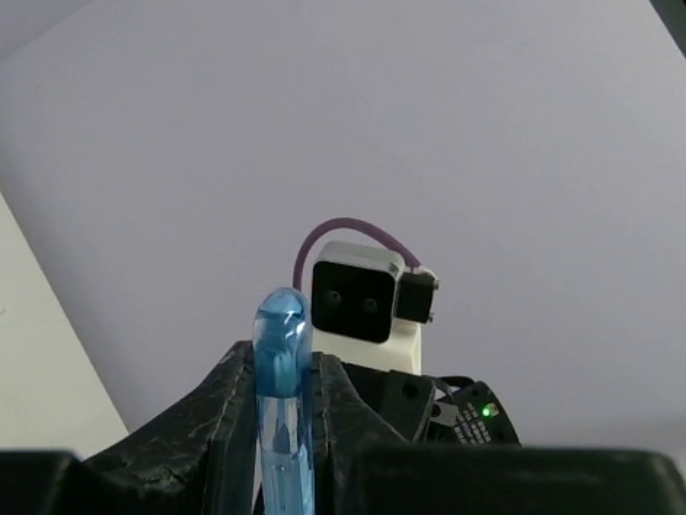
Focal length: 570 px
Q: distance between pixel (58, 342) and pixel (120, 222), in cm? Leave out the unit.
18.8
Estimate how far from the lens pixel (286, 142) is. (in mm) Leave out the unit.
785
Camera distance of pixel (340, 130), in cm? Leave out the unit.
78.0
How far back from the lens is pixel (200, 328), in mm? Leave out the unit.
777
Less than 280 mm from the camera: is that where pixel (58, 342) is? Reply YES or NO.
NO
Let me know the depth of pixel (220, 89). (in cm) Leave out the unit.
79.6
